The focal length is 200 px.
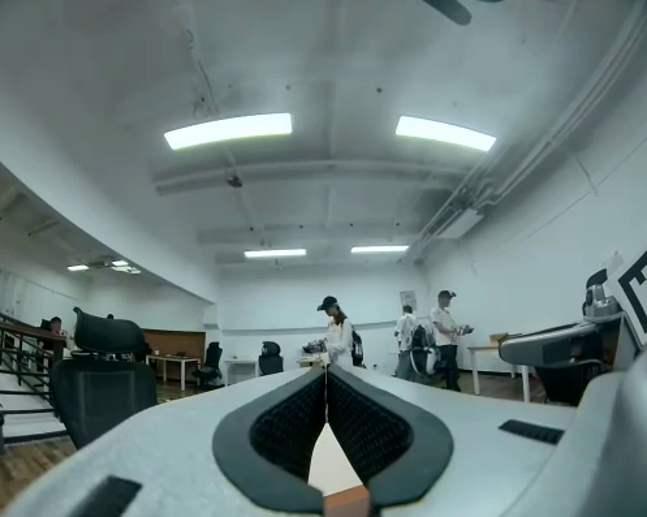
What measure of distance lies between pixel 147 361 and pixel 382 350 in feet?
19.401

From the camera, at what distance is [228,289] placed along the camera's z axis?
4793 millimetres

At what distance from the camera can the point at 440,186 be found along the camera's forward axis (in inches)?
115.73

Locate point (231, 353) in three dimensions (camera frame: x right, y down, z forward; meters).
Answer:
(-2.270, 2.327, 4.259)

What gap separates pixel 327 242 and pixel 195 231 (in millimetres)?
2902

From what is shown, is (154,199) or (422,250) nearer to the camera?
(154,199)

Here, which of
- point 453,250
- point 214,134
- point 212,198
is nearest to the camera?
point 214,134

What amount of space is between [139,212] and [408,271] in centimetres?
591.6

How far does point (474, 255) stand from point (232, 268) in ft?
18.741

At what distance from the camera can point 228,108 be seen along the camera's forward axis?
1912 mm

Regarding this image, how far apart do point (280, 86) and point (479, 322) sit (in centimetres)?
494.9

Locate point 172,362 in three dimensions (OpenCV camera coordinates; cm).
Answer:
(-411.5, 280.7, 415.3)

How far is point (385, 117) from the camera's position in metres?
2.228

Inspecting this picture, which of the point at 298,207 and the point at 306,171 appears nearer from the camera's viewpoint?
the point at 306,171

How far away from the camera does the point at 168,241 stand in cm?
292.4

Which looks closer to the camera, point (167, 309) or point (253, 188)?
point (253, 188)

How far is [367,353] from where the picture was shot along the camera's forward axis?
175.94 inches

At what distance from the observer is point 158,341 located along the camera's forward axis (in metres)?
4.086

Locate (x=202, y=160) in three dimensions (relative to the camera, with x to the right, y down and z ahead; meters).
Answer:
(-1.756, -1.450, 2.463)

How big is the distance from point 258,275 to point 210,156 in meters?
3.172

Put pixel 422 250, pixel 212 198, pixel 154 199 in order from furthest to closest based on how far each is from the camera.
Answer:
pixel 422 250 → pixel 212 198 → pixel 154 199

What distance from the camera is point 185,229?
11.332ft

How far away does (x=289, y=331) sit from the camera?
4.567 meters
